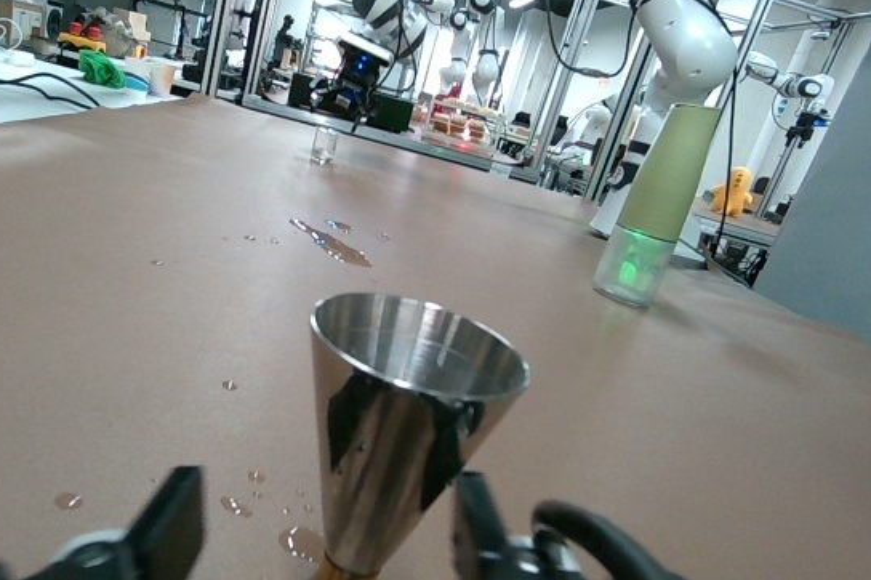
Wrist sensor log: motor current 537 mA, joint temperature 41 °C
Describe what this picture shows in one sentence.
A shiny metal cone-shaped cup sits near a gripper above a brown tabletop with drops of liquid, with a green-and-clear bottle, a small glass and several white robot arms beyond it.
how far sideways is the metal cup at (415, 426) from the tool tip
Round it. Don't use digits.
right two centimetres
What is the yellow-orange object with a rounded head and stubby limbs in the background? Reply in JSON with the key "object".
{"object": "plush toy"}
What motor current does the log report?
537 mA
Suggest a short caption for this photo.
Robot workspace with spilled liquid
